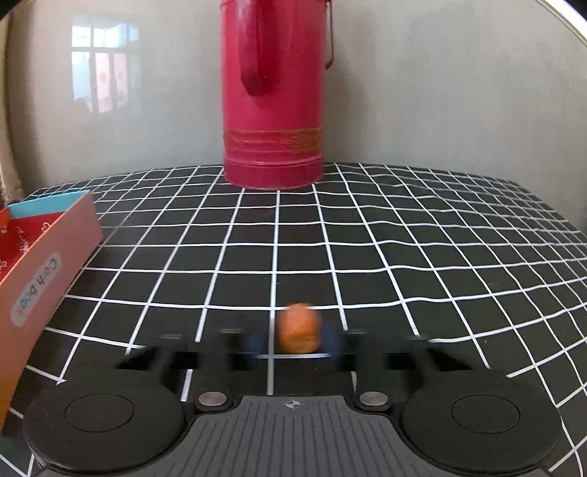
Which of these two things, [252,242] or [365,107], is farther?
[365,107]

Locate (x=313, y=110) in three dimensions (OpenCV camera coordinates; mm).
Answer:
(25, -180, 312)

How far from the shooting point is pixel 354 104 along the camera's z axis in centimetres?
41.1

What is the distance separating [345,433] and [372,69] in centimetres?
49.5

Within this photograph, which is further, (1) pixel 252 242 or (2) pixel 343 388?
(1) pixel 252 242

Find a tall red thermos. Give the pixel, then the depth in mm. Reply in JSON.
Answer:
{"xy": [273, 95], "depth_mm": 279}

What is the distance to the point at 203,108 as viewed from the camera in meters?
0.402

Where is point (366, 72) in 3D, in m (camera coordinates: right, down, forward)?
(0.123, -0.306, 0.379)

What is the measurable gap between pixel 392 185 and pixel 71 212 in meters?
0.393

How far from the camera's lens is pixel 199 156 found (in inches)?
17.58

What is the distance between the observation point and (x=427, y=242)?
249 millimetres

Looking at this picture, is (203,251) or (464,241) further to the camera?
(464,241)

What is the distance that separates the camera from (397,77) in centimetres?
38.1

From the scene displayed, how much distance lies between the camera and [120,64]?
333 mm

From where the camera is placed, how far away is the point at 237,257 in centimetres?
22.4

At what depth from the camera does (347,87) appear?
393 millimetres

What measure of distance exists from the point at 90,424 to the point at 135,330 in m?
0.133
